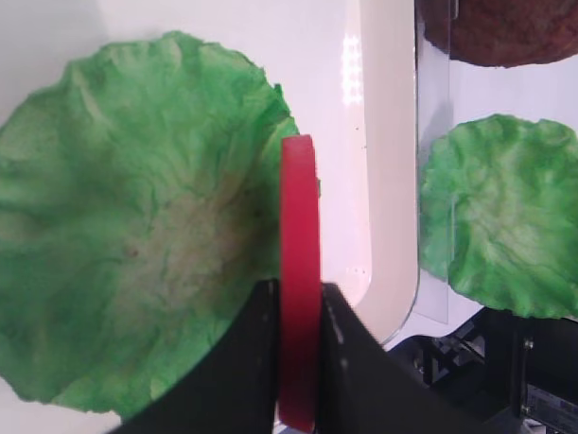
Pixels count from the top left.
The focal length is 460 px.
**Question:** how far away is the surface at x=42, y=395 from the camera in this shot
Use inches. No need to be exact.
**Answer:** around 5 inches

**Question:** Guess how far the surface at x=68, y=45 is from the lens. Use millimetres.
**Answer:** around 137 millimetres

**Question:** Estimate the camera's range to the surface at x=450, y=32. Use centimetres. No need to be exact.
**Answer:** around 22 centimetres

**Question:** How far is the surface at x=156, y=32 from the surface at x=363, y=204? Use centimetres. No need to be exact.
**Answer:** around 14 centimetres

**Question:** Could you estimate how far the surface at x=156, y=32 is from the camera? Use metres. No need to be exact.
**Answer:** around 0.15 metres

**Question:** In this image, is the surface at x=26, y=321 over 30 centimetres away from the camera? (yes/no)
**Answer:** no

